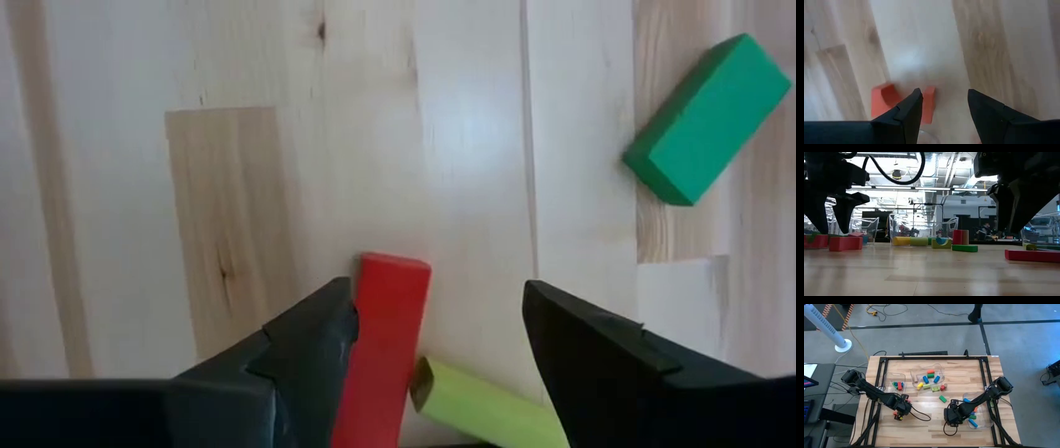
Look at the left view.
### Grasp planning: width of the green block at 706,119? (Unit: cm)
3.3 cm.

